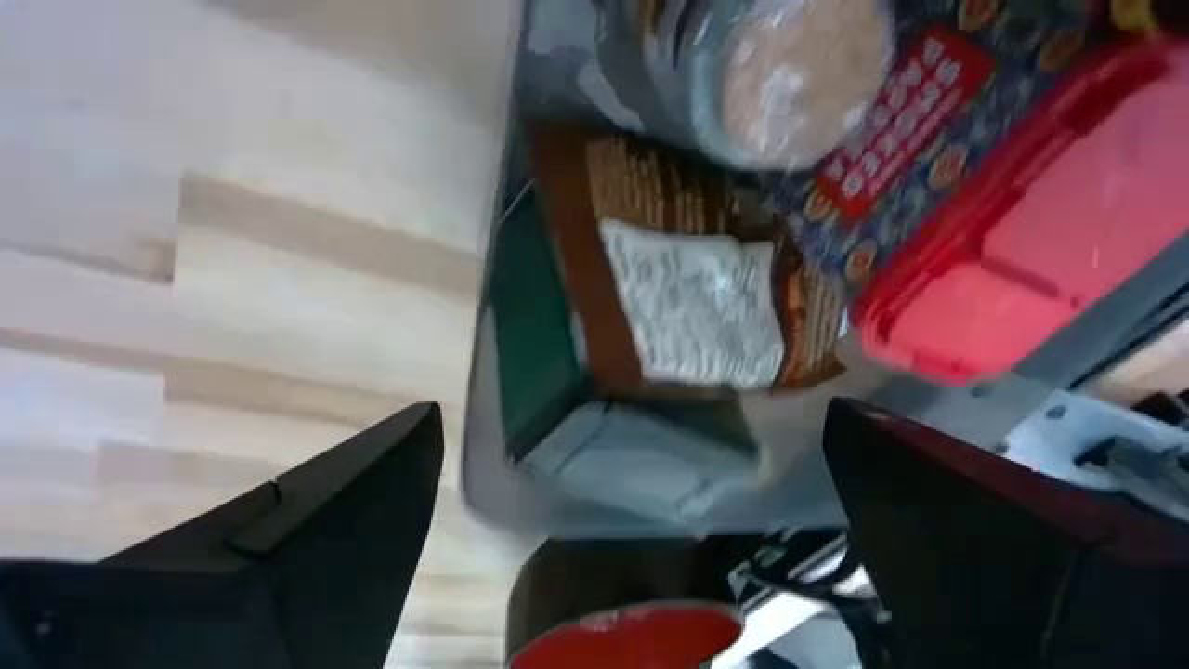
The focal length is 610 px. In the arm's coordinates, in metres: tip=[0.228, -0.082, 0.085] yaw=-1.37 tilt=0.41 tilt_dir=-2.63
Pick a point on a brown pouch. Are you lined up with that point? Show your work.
Brown pouch: at (708, 309)
Going straight down, the gripper lands at: (623, 329)
Gap right in the image ≈ 0.025 m
Gap up in the image ≈ -0.011 m (measured in the arm's xy plane; from this camera angle, the point appears above the landing spot)
Image right, in the arm's axes = (cos(yaw), sin(yaw)) = (cos(-1.37), sin(-1.37)) = (0.199, -0.980)
Image up, in the arm's axes = (-sin(yaw), cos(yaw)) = (0.980, 0.199)
Move = gap right · image right + gap up · image up = 0.025 · (0.199, -0.980) + (-0.011) · (0.980, 0.199) = (-0.006, -0.027) m
New position = tip + move = (0.228, -0.082) + (-0.006, -0.027) = (0.222, -0.109) m
Length of the move = √((-0.006)² + (-0.027)²) = 0.028 m
Lined up (within 0.02 m)? 0.028 ≥ 0.02, so no
